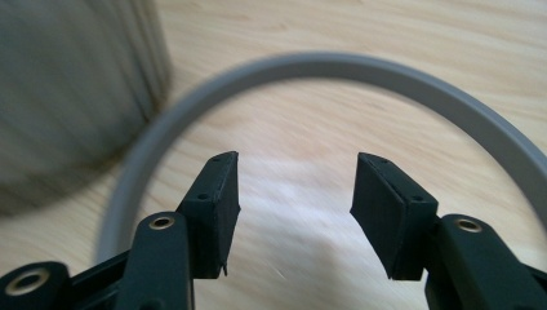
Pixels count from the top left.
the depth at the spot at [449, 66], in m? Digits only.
0.194
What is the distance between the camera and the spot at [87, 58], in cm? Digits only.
11.7
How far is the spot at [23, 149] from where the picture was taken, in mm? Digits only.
115
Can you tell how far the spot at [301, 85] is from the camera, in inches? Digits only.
7.2
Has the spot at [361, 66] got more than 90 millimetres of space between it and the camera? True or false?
True
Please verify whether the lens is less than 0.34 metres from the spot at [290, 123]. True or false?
True
